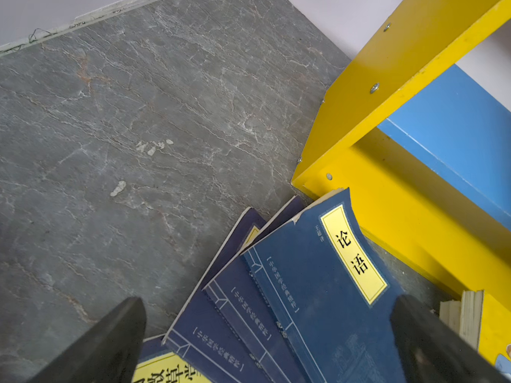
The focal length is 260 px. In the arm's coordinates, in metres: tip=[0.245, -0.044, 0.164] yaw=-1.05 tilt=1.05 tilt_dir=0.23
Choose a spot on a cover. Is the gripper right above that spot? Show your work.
Cover: pixel (201, 338)
Spot straight below the gripper: (185, 319)
Offset right in the picture ≈ 0.014 m
Offset up in the picture ≈ -0.012 m
Picture right, in the arm's axes = (cos(yaw), sin(yaw)) = (cos(-1.05), sin(-1.05)) = (0.498, -0.867)
Picture up, in the arm's axes = (-sin(yaw), cos(yaw)) = (0.867, 0.498)
Move = offset right × picture right + offset up × picture up = 0.014 × (0.498, -0.867) + (-0.012) × (0.867, 0.498) = (-0.003, -0.018) m
New position = tip + move = (0.245, -0.044) + (-0.003, -0.018) = (0.242, -0.062) m
Distance to move = √((-0.003)² + (-0.018)²) = 0.018 m
Lined up (within 0.02 m)? 0.018 < 0.02, so yes
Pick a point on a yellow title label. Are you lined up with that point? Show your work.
Yellow title label: pixel (371, 283)
Spot straight below the gripper: (185, 319)
Offset right in the picture ≈ 0.176 m
Offset up in the picture ≈ 0.029 m
Picture right, in the arm's axes = (cos(yaw), sin(yaw)) = (cos(-1.05), sin(-1.05)) = (0.498, -0.867)
Picture up, in the arm's axes = (-sin(yaw), cos(yaw)) = (0.867, 0.498)
Move = offset right × picture right + offset up × picture up = 0.176 × (0.498, -0.867) + 0.029 × (0.867, 0.498) = (0.113, -0.138) m
New position = tip + move = (0.245, -0.044) + (0.113, -0.138) = (0.358, -0.182) m
Distance to move = √(0.113² + (-0.138)²) = 0.178 m
Lined up (within 0.02 m)? 0.178 ≥ 0.02, so no
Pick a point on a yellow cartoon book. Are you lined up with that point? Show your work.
Yellow cartoon book: pixel (510, 346)
Spot straight below the gripper: (185, 319)
Offset right in the picture ≈ 0.327 m
Offset up in the picture ≈ -0.026 m
Picture right, in the arm's axes = (cos(yaw), sin(yaw)) = (cos(-1.05), sin(-1.05)) = (0.498, -0.867)
Picture up, in the arm's axes = (-sin(yaw), cos(yaw)) = (0.867, 0.498)
Move = offset right × picture right + offset up × picture up = 0.327 × (0.498, -0.867) + (-0.026) × (0.867, 0.498) = (0.140, -0.296) m
New position = tip + move = (0.245, -0.044) + (0.140, -0.296) = (0.385, -0.340) m
Distance to move = √(0.140² + (-0.296)²) = 0.327 m
Lined up (within 0.02 m)? 0.327 ≥ 0.02, so no
